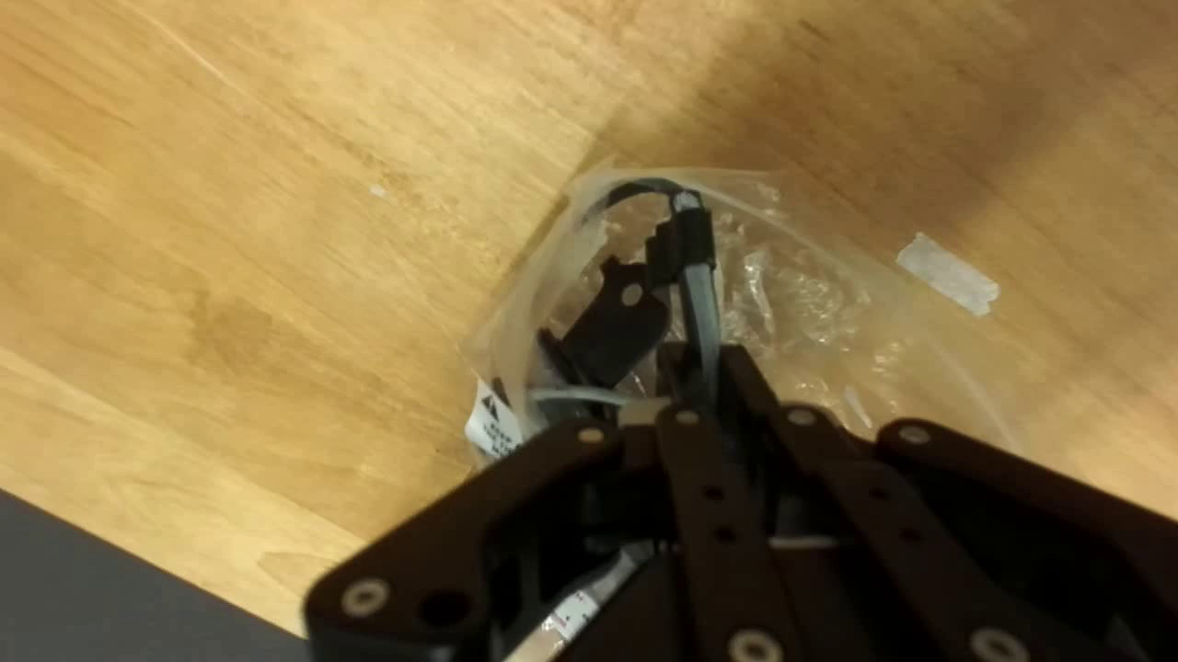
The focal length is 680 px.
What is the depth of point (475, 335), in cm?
26.6
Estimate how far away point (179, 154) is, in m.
0.247
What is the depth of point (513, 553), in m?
0.098
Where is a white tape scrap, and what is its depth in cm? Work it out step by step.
Pixel: (930, 263)
Edge pixels: (906, 246), (991, 302)
Size in pixels = √((991 − 906)² + (302 − 246)²) = 102 px
Actual size ≈ 3.9 cm
Distance from the camera = focal length × actual size / size in pixels = 680 × 3.9 / 102 = 26.0 cm
